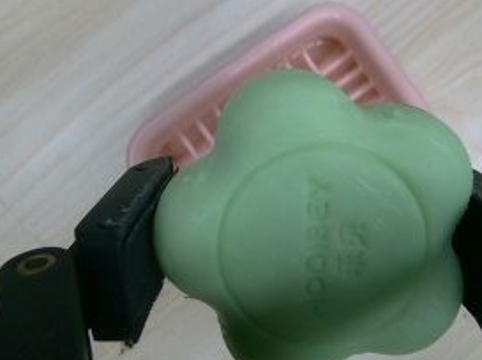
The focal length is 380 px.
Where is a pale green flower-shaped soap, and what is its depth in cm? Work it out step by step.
Location: (308, 219)
Edges: (160, 209), (450, 235)
Apparent span = sqrt((450 - 160)^2 + (235 - 209)^2) = 291 px
True span: about 5.7 cm
Distance = focal length * true span / apparent span = 380 * 5.7 / 291 = 7.4 cm
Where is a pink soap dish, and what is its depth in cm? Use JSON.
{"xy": [329, 45], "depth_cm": 18.6}
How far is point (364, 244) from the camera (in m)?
0.070
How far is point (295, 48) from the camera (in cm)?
17.4
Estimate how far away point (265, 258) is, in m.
0.071
